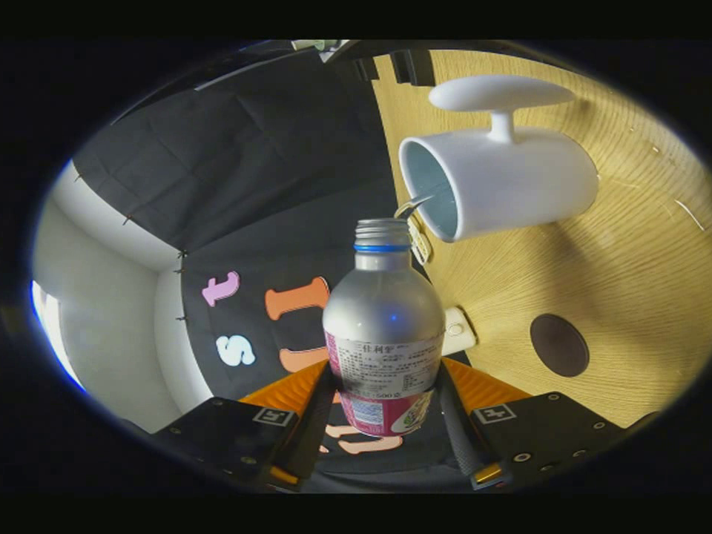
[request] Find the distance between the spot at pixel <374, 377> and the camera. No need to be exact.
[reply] around 4 inches
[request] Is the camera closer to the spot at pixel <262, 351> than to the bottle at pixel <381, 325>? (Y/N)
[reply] N
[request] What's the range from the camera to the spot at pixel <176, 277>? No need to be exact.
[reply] around 62 inches
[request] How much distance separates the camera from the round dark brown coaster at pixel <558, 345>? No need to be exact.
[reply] around 7 inches
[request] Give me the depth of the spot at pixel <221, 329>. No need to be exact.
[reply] around 41 inches
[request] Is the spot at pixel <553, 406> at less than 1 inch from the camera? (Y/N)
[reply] N
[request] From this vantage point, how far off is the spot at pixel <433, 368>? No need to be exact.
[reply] around 4 inches
